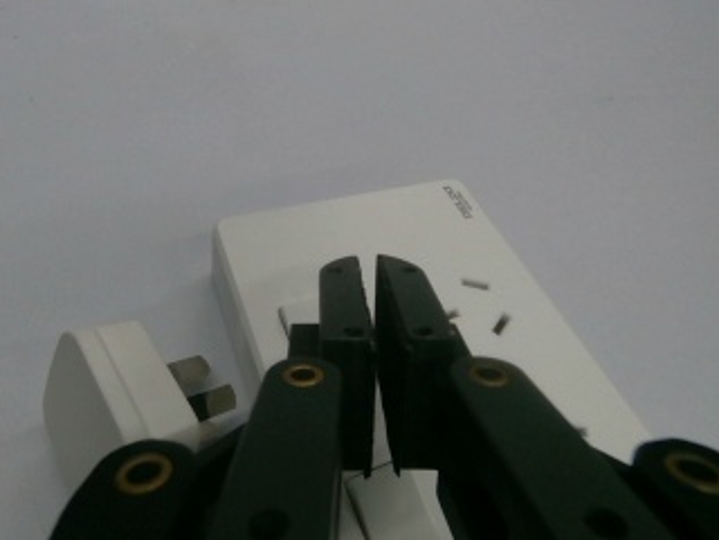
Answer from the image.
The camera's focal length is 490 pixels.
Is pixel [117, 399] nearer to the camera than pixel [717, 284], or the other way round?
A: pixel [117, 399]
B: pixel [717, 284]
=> A
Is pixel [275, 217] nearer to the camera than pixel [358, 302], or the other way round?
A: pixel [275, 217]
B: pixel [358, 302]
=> B
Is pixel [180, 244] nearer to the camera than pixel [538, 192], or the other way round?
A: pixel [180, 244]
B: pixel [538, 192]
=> A
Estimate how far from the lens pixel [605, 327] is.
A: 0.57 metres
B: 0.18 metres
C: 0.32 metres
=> B
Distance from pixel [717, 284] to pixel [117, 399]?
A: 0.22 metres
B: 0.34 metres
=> A
